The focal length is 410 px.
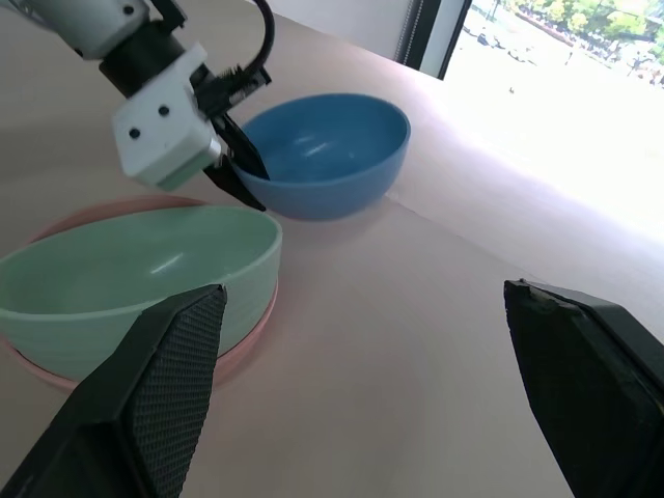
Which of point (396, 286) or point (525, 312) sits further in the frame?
point (396, 286)

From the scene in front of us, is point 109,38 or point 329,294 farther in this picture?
point 329,294

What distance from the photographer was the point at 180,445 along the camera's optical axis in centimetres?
7.2

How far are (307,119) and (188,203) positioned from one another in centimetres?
14.3

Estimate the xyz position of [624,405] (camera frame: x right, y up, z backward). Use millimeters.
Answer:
(44, -23, -60)

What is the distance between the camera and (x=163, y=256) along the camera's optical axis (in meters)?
0.27

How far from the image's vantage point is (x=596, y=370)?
6.6 centimetres

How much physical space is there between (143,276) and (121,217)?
0.04 metres

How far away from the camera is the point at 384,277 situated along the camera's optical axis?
314mm

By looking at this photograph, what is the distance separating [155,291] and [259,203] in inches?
3.76

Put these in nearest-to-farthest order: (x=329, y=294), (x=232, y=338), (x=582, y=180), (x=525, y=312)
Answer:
1. (x=525, y=312)
2. (x=232, y=338)
3. (x=329, y=294)
4. (x=582, y=180)

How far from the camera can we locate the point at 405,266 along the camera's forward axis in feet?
1.07

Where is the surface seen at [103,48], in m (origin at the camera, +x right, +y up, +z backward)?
(-0.126, 0.113, -0.229)

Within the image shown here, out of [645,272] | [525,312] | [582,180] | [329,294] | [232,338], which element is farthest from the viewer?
[582,180]

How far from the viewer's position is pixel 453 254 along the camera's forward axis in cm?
35.0

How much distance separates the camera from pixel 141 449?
0.06 metres

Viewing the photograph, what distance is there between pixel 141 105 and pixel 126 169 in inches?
1.45

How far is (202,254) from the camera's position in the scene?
0.894 ft

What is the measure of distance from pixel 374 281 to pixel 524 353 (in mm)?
220

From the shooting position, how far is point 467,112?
576 mm

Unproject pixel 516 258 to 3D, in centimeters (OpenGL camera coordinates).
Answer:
(16.8, -0.9, -36.0)

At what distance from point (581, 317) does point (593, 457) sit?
23mm
